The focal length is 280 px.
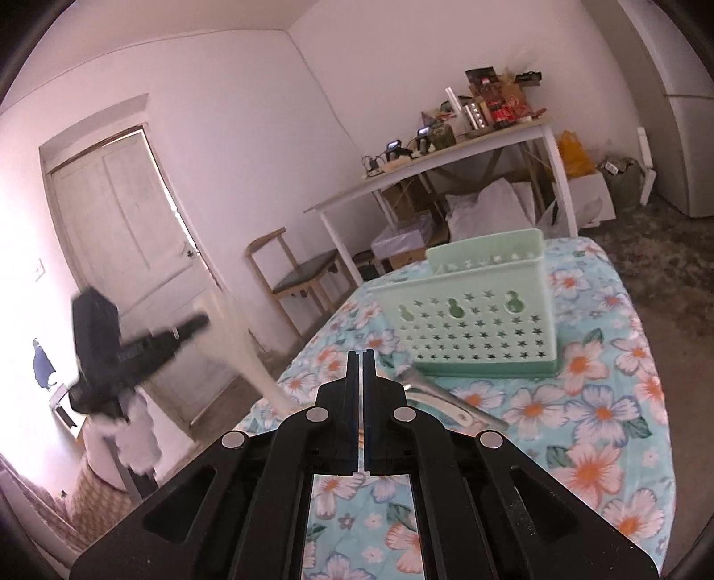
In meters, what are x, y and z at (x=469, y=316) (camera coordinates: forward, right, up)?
(0.241, 0.097, -0.021)

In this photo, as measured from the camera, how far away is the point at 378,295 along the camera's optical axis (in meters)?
0.288

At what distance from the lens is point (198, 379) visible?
1.472 m

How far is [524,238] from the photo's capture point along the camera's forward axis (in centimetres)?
21.2

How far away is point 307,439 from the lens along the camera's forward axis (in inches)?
2.60

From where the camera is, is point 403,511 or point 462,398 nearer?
point 403,511

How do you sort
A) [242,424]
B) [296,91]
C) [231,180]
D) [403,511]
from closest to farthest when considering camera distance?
1. [403,511]
2. [242,424]
3. [231,180]
4. [296,91]

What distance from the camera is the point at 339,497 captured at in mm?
215

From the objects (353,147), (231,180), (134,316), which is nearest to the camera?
(134,316)

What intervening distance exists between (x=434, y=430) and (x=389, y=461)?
0.015 metres

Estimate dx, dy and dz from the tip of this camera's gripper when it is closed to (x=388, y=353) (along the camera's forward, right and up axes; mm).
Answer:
(261, 32, -50)

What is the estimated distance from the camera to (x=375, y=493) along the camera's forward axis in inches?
8.08

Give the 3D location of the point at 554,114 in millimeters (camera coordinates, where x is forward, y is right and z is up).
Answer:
(1213, 1280, 1207)

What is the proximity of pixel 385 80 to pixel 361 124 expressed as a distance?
49.8 centimetres

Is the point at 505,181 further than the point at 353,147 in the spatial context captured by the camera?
No

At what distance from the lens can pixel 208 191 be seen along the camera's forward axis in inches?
58.36

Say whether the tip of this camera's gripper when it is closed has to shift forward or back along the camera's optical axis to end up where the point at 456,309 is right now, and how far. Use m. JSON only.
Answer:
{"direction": "forward", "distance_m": 0.117}

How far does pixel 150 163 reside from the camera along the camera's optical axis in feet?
4.150

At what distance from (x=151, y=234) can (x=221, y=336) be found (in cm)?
168.9

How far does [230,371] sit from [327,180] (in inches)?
64.96

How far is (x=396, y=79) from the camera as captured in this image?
1.711m

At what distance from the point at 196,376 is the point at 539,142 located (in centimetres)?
270.5

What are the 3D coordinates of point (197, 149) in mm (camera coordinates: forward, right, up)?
(1404, -1123, 968)

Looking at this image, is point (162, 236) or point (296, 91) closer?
point (162, 236)

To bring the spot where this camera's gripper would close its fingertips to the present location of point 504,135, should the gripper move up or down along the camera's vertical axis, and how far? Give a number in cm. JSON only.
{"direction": "up", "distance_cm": 53.7}

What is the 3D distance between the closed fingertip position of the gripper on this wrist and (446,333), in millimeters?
166

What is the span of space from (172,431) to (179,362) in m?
0.451
